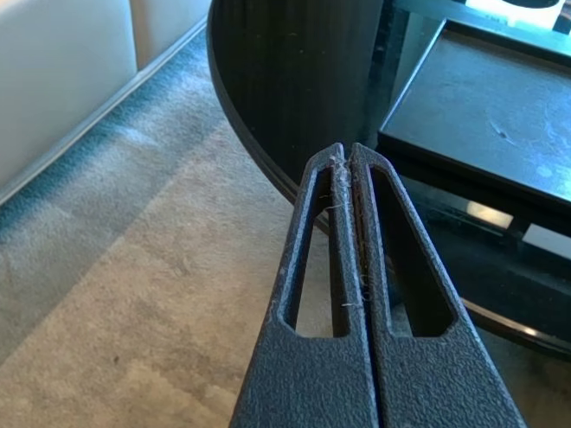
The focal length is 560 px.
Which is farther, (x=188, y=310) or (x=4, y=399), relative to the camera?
(x=188, y=310)

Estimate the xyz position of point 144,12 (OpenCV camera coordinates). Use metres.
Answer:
(-0.258, -0.369, 1.034)

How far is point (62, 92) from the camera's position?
914 millimetres

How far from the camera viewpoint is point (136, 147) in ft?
3.810

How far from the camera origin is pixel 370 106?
58.9cm

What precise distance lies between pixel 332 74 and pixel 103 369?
548mm

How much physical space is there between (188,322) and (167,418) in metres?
0.155

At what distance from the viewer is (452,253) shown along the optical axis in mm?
467

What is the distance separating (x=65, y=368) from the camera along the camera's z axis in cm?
84.8

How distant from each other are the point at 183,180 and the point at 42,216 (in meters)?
0.261

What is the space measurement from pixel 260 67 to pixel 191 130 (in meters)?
0.600

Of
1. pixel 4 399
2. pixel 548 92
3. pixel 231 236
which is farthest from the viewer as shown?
pixel 231 236

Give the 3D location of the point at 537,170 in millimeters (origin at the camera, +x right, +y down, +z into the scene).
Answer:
(238, -40, 528)

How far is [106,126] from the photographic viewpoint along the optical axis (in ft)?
3.935

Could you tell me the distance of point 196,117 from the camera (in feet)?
4.014

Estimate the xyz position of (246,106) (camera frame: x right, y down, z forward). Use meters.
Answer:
(-0.040, -0.108, 0.574)

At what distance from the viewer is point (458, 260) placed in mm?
463

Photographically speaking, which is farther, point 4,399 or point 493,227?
point 4,399

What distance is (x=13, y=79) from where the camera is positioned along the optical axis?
2.617 feet

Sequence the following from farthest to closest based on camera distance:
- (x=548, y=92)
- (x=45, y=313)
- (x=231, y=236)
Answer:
(x=231, y=236), (x=45, y=313), (x=548, y=92)

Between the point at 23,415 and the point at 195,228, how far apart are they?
0.395m

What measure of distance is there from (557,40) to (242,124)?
17.13 inches

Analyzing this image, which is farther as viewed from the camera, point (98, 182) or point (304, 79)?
point (98, 182)
